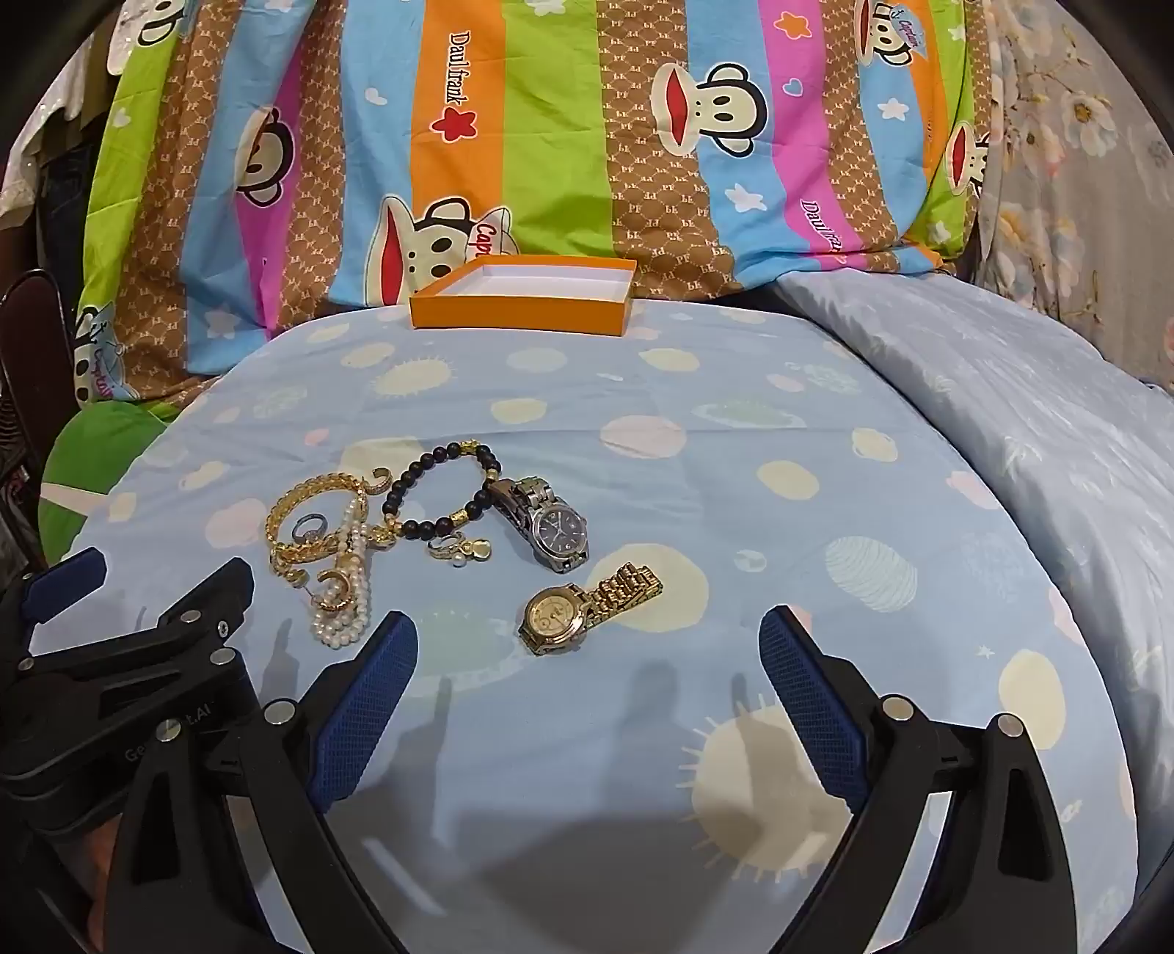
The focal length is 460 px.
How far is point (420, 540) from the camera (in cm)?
19.5
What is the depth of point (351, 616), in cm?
15.7
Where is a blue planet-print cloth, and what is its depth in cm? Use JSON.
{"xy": [625, 793], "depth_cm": 11.4}
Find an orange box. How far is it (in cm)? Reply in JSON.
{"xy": [523, 282], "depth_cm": 51.6}
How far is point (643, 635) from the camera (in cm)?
15.8
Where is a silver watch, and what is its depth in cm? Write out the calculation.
Position in the image: (544, 518)
Edges: (515, 481), (582, 564)
Apparent size = √((582 - 515)² + (564 - 481)²) = 107 px
Actual size ≈ 4.4 cm
Distance from the camera = focal length · actual size / apparent size = 460 · 4.4 / 107 = 18.9 cm
